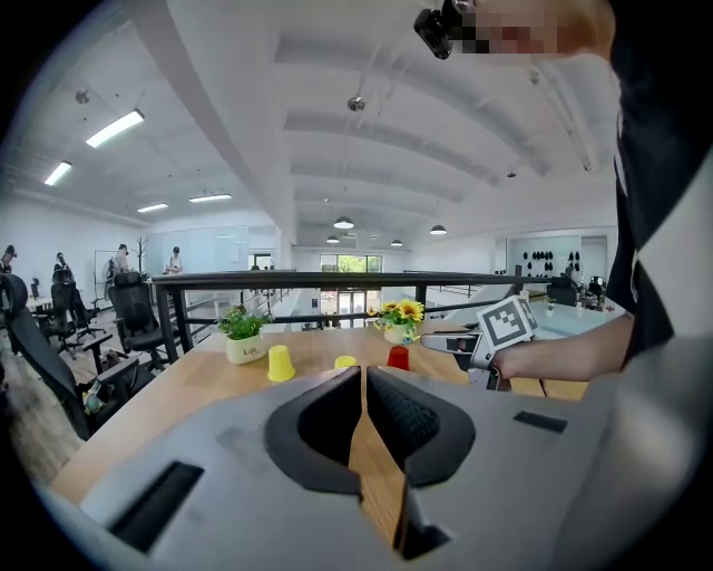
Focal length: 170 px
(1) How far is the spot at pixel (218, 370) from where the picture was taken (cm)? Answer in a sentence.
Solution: In this image, the depth of the spot at pixel (218, 370) is roughly 37.1 cm.
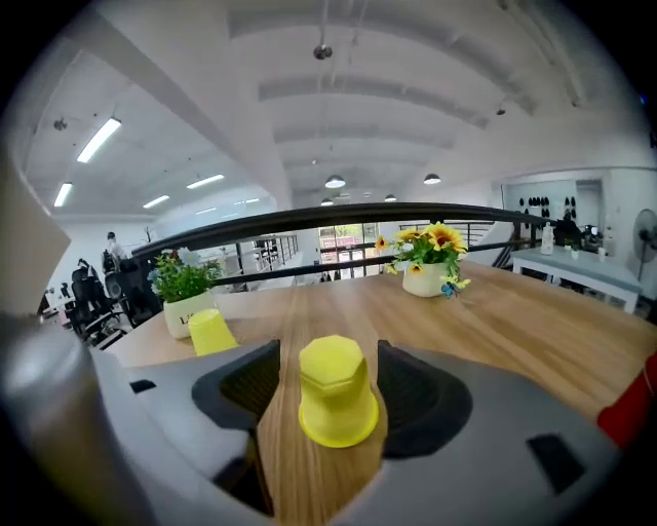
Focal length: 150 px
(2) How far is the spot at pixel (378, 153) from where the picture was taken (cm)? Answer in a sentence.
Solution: In this image, the depth of the spot at pixel (378, 153) is roughly 418.0 cm.
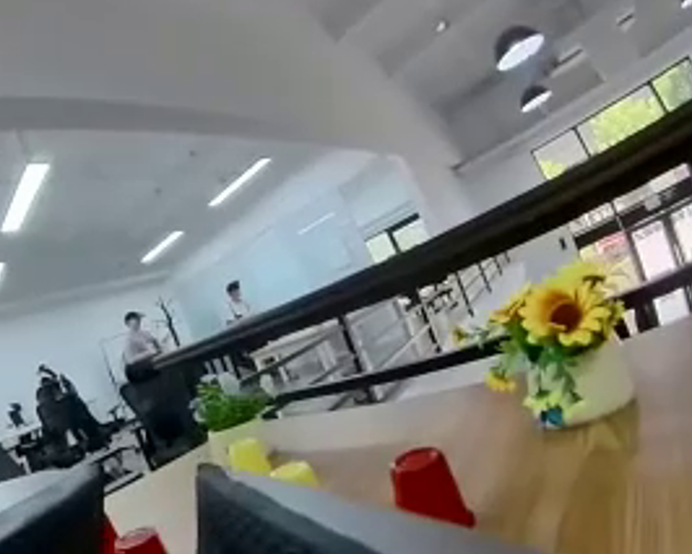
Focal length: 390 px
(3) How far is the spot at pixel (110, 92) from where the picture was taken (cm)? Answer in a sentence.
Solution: In this image, the depth of the spot at pixel (110, 92) is roughly 145.3 cm.
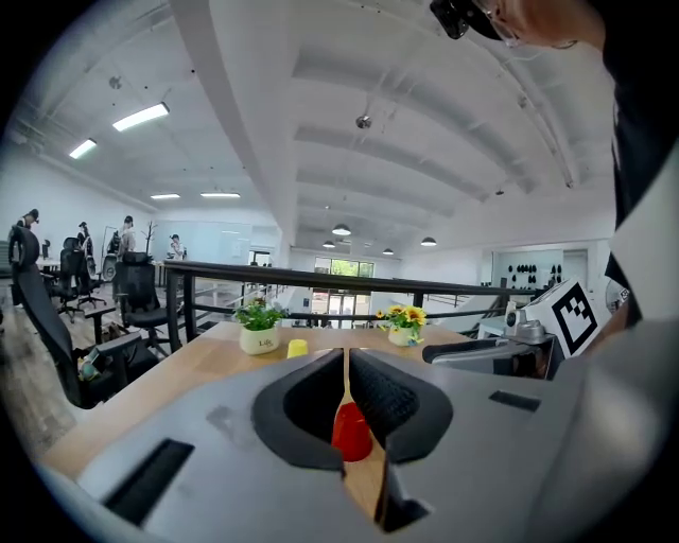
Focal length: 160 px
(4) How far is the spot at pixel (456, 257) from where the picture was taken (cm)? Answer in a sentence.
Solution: In this image, the depth of the spot at pixel (456, 257) is roughly 518.0 cm.
